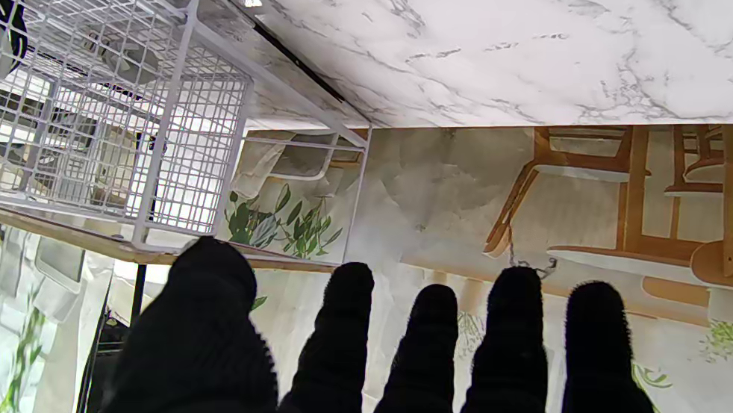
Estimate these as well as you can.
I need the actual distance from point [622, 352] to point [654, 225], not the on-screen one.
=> 18.3in
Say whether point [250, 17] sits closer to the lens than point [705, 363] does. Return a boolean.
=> true
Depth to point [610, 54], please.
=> 9.6in
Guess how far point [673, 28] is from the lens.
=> 8.2in
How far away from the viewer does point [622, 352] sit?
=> 3.9in
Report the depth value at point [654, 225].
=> 18.4in
